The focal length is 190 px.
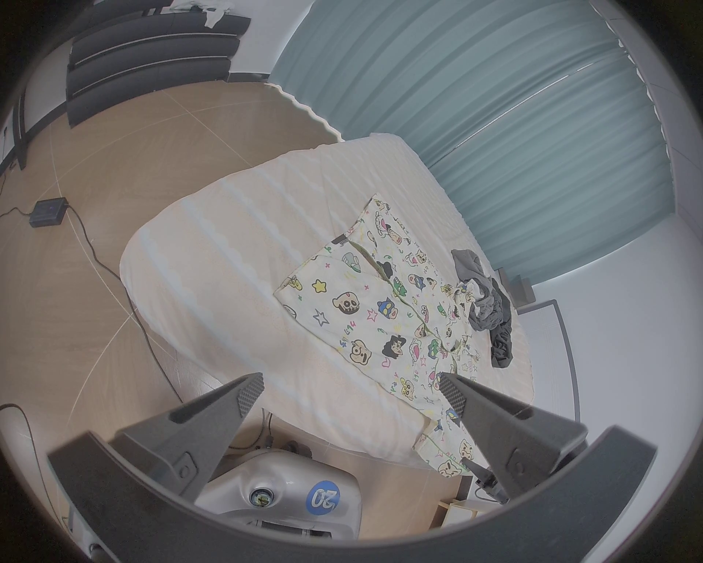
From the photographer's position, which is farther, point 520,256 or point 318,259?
point 520,256

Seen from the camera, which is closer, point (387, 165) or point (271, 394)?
point (271, 394)

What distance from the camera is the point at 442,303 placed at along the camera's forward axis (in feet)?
1.736

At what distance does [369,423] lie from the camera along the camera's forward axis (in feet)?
0.875

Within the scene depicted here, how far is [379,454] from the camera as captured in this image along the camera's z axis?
0.992ft

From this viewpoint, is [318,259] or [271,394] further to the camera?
[318,259]

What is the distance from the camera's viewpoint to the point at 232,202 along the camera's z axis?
0.249m

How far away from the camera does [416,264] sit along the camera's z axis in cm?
49.1

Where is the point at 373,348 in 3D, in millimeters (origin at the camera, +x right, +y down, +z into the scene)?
(37, 112, 306)

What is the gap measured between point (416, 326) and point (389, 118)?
1592mm

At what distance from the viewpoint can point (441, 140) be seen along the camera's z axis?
1147 mm

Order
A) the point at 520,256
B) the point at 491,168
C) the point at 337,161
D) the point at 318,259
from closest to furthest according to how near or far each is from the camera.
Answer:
the point at 318,259
the point at 337,161
the point at 491,168
the point at 520,256

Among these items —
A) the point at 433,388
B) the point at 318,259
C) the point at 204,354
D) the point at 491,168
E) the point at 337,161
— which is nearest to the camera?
the point at 204,354

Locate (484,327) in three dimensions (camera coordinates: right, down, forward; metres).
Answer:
(0.528, 0.181, 0.646)

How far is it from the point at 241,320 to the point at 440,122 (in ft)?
5.524

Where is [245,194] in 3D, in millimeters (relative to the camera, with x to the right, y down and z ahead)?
(-172, -140, 267)

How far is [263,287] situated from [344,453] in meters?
0.889

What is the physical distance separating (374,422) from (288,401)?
0.495 feet

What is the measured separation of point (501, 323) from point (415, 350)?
0.701 metres

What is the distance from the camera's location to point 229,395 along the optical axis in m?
0.063

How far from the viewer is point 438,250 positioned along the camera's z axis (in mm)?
668

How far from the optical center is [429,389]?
36.1 centimetres

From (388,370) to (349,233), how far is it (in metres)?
0.267
